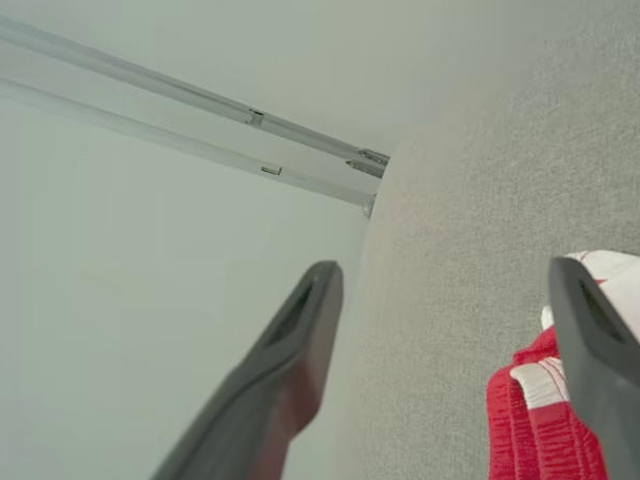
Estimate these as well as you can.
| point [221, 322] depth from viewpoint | 967 mm |
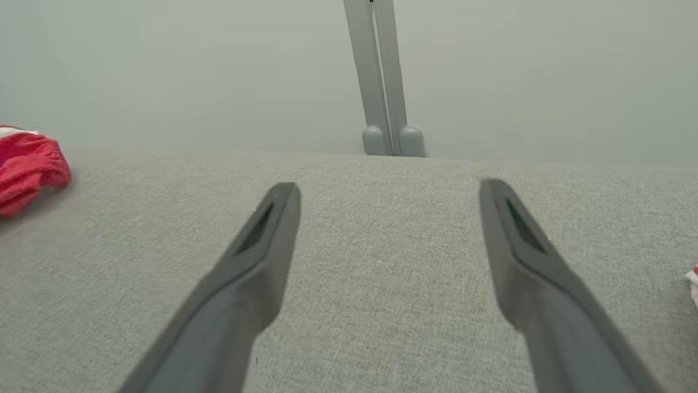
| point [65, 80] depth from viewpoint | 953 mm |
